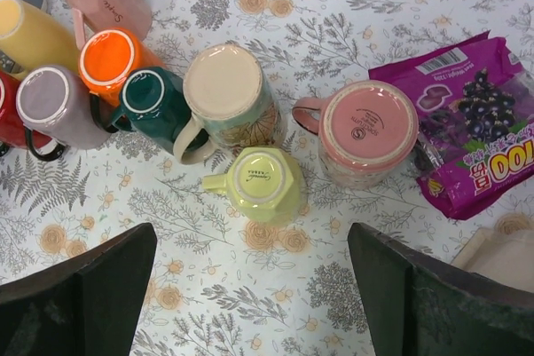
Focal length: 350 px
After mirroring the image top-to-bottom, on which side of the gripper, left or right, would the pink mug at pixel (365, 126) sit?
Right
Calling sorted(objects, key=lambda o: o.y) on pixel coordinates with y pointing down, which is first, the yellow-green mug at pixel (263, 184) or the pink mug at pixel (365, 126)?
The pink mug
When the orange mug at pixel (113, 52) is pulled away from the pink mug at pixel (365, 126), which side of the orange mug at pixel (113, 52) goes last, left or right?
Right
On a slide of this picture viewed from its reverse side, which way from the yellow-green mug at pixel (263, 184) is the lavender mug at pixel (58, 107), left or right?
Right
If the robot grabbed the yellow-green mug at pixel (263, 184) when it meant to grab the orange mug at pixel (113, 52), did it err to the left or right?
Right
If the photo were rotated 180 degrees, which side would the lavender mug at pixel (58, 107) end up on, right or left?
Right
